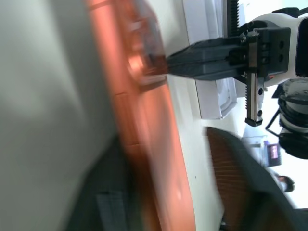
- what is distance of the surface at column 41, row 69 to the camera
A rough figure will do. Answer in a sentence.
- The depth is 72 mm.
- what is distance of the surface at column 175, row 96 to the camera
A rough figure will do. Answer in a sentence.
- The depth is 174 mm.
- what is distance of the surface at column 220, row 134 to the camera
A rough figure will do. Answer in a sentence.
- The depth is 87 mm.
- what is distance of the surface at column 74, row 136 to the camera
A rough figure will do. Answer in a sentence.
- The depth is 76 mm.
